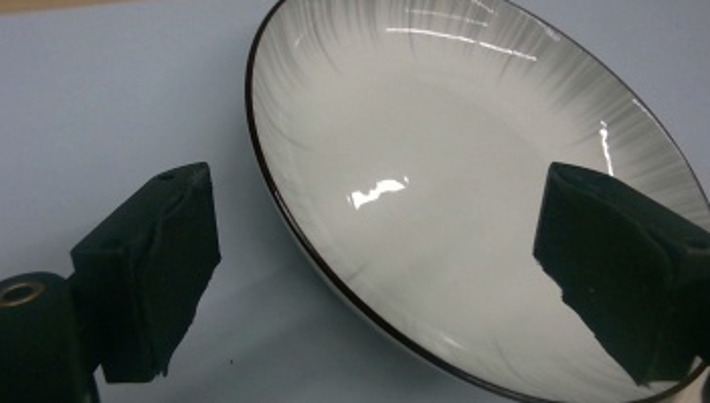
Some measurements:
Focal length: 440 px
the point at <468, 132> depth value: 20.2cm.
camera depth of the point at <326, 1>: 17.3cm.
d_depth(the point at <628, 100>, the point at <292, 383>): 8.3cm.
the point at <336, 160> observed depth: 16.5cm.
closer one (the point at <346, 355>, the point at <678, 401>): The point at <346, 355>.
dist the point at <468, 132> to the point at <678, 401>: 12.9cm.
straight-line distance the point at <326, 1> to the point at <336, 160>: 6.4cm.
